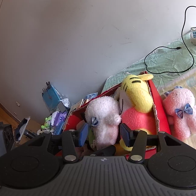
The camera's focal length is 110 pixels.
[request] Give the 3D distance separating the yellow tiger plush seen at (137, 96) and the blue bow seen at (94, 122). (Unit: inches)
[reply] 3.7
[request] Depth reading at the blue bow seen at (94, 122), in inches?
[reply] 8.4
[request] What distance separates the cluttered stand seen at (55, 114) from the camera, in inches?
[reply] 33.4
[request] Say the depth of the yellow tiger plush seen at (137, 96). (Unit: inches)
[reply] 6.4
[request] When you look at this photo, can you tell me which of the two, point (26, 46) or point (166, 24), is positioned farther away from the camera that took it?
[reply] point (26, 46)
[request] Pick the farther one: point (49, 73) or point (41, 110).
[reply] point (41, 110)
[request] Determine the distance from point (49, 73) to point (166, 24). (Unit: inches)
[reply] 34.4
